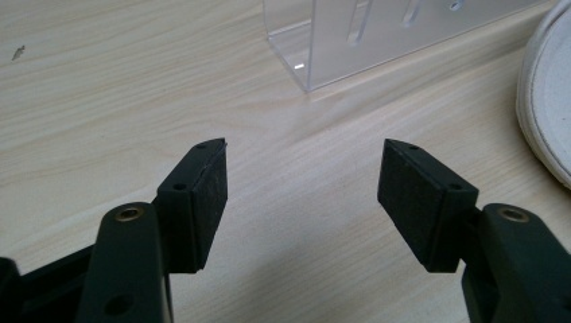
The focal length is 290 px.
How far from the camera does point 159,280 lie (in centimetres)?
5.3

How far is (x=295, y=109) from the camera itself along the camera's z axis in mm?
183

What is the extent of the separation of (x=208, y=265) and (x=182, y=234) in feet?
0.223

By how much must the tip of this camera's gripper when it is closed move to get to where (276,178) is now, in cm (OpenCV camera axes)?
(-1.5, 0.7, 4.7)

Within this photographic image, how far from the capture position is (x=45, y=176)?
0.527 feet

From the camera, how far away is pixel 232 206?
0.495ft

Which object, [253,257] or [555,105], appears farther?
[555,105]

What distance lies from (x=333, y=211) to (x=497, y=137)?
11.1 cm

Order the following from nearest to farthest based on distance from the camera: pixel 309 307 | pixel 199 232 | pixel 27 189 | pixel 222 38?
1. pixel 199 232
2. pixel 309 307
3. pixel 27 189
4. pixel 222 38

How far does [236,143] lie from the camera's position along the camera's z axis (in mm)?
171

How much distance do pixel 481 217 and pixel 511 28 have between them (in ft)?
0.734

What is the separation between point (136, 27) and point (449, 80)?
234 mm

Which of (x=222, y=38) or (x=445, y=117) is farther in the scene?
(x=222, y=38)

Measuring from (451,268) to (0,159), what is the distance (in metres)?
0.229

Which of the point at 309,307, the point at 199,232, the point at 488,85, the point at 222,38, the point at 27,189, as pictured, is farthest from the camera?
the point at 222,38

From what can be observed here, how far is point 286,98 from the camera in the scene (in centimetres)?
18.8

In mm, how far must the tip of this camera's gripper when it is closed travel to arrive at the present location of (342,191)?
49

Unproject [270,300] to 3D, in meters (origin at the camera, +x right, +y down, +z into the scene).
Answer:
(-0.007, 0.061, 0.128)

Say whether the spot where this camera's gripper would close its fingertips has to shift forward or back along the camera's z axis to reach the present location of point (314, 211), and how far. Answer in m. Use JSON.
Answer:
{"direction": "forward", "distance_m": 0.037}

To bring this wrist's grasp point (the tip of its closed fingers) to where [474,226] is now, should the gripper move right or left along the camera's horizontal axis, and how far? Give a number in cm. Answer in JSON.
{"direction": "right", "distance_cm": 4.0}

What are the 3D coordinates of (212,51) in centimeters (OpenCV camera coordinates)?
(-5.3, -8.0, 21.1)

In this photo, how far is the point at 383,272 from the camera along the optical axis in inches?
5.25

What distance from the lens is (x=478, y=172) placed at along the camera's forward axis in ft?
0.523

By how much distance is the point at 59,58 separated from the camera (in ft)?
0.688

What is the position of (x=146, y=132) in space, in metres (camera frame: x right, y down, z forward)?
(-0.084, -0.018, 0.175)

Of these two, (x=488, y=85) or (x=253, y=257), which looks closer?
(x=253, y=257)
